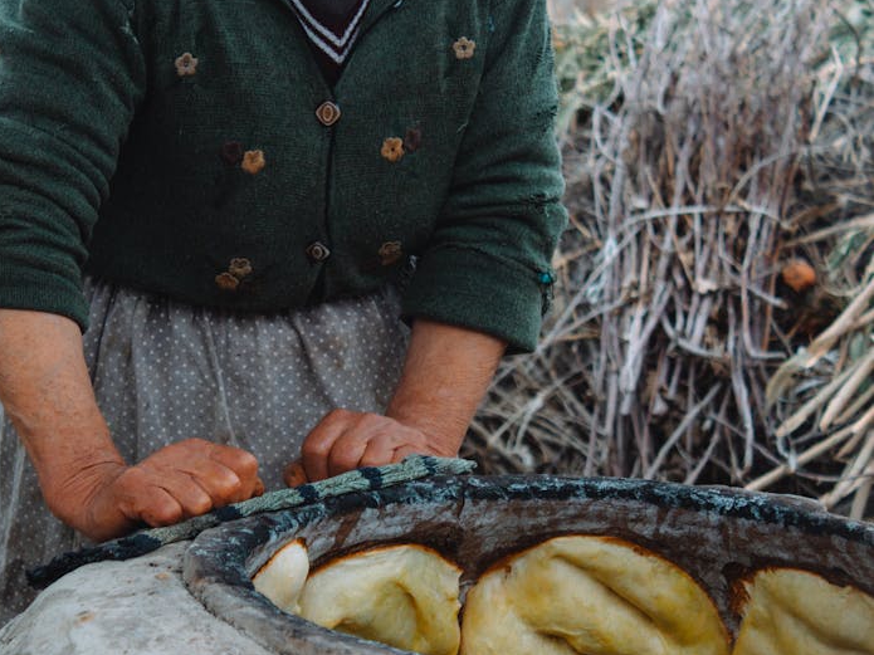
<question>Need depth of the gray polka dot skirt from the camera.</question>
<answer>1.44 m</answer>
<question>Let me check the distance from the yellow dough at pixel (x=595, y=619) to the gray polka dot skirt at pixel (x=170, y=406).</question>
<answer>0.37 m</answer>
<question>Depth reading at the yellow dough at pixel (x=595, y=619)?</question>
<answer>1.23 m</answer>
